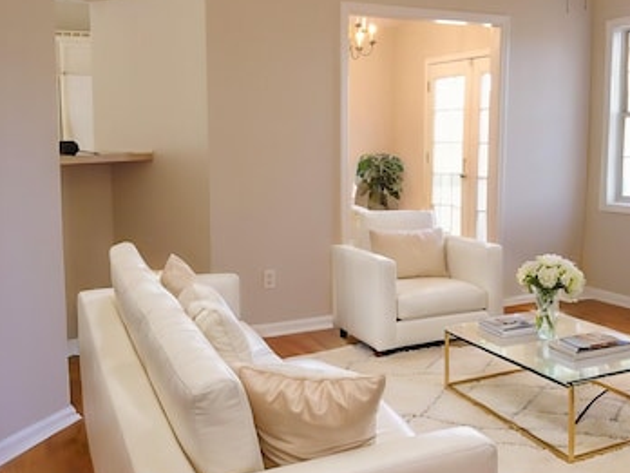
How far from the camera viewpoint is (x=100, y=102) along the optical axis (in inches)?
191

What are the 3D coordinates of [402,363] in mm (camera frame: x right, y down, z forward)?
(510, 732, 4164)

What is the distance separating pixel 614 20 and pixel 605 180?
1.25 metres

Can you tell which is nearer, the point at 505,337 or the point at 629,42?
the point at 505,337

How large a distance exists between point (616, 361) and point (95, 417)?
2.15 metres

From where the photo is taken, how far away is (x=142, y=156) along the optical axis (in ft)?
15.1

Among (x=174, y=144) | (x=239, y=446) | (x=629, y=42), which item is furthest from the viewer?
(x=629, y=42)

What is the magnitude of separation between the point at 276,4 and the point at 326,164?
1094 mm

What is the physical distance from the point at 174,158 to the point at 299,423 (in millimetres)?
3222

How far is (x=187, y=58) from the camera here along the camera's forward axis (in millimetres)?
4519

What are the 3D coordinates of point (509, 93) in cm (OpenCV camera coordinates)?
(151, -111, 551)

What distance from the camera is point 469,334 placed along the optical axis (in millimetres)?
3555

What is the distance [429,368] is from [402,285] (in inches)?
23.2

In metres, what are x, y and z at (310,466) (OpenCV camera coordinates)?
(-0.01, 0.51, 1.61)

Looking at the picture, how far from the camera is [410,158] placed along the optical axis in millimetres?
7935

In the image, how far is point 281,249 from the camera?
15.9 feet

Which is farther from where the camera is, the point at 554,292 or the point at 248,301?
the point at 248,301

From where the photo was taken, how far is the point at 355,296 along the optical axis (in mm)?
4406

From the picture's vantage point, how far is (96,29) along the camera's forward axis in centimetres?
479

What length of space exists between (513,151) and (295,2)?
2.08 metres

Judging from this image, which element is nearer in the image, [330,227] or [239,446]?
[239,446]

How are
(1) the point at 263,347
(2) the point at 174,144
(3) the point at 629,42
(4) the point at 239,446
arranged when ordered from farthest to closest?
(3) the point at 629,42
(2) the point at 174,144
(1) the point at 263,347
(4) the point at 239,446

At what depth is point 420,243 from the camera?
4628mm
